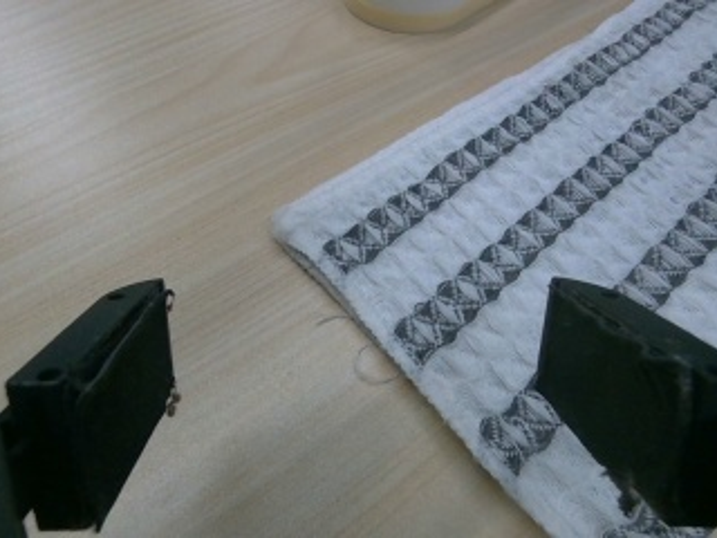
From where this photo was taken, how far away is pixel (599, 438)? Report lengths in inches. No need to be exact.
It's 3 in away.

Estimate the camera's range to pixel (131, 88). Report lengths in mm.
Depth: 204 mm.

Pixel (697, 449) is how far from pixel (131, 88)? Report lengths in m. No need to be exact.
About 0.22 m apart.

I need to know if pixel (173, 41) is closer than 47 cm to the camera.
yes

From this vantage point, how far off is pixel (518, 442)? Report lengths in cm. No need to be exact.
Roughly 13 cm from the viewpoint.

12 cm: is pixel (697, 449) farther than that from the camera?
no

